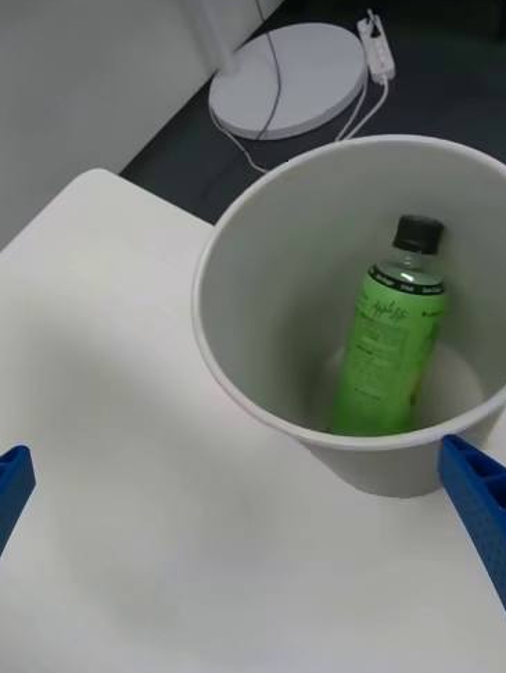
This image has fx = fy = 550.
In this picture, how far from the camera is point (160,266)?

I'd estimate 661 millimetres.

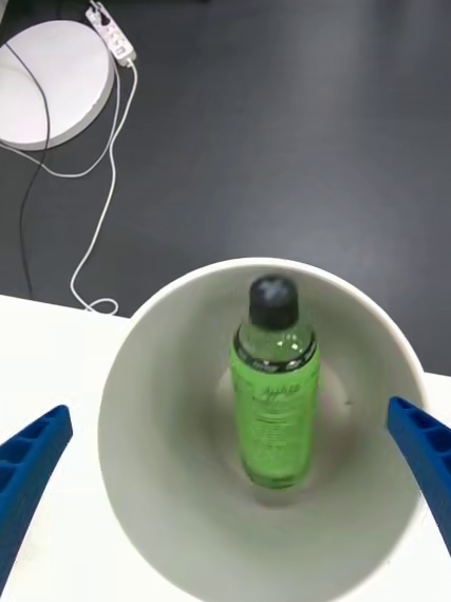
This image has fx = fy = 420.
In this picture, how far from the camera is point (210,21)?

I'd estimate 1559 millimetres.

